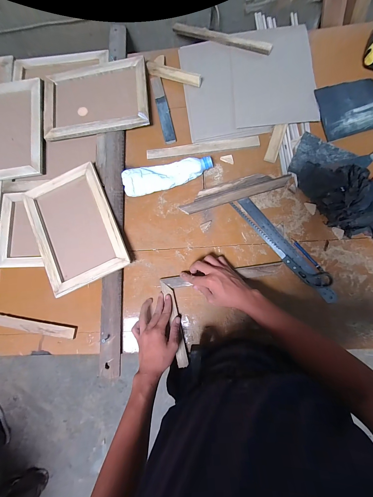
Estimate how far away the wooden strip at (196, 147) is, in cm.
55.8
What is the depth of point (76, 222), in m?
0.533
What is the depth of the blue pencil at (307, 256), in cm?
50.5
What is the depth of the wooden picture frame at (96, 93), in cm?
58.7
